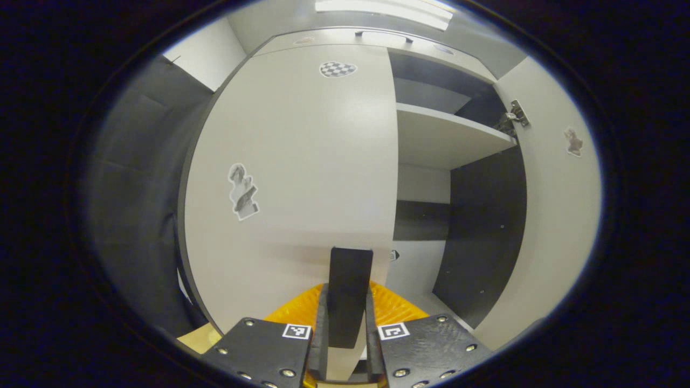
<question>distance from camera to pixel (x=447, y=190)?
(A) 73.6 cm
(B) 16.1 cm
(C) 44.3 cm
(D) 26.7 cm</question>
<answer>D</answer>
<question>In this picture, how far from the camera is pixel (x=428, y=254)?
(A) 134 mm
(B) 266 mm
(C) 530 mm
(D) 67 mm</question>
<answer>B</answer>
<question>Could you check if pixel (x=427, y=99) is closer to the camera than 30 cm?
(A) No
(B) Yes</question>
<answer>B</answer>
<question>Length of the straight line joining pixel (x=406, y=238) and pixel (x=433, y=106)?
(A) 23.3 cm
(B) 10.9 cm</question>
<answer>A</answer>
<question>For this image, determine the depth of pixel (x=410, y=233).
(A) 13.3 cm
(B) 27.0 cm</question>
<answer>B</answer>
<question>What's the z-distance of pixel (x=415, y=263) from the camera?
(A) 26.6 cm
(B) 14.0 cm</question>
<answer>A</answer>
